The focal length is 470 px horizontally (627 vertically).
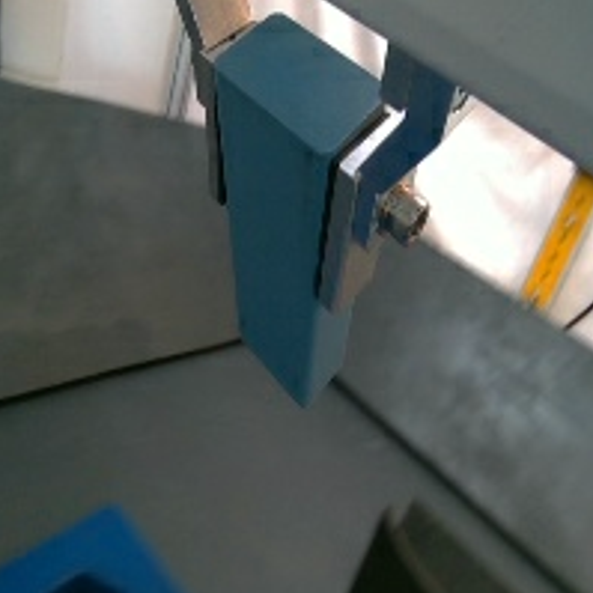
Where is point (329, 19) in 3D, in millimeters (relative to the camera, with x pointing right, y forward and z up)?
(57, 846, 368)

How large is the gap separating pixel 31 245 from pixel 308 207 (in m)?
0.342

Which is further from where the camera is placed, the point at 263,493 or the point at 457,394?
the point at 457,394

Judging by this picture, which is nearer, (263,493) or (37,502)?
(37,502)

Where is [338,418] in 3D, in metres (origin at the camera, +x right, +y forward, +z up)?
(0.048, 0.542, -0.106)

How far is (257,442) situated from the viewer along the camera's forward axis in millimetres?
447

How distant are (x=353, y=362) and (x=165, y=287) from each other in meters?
0.248

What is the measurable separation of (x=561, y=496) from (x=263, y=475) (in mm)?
315

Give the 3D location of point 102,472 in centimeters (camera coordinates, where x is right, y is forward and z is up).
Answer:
(-14.8, 34.1, -10.1)

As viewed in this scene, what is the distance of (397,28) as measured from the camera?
0.268 ft

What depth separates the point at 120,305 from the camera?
1.448 feet

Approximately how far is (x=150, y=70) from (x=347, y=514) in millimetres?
852

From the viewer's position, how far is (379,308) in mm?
629

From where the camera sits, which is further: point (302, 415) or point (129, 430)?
point (302, 415)

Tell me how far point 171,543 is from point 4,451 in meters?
0.132

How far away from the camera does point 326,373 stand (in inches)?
7.32

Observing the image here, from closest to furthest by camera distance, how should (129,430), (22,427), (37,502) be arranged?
(37,502) < (22,427) < (129,430)

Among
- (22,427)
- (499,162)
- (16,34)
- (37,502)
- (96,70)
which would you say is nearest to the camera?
(37,502)

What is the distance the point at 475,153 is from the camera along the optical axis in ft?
2.403

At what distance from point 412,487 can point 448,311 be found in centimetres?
19.0

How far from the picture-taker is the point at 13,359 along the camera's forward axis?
353 mm

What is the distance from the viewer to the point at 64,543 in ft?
0.746

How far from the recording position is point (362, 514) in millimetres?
432
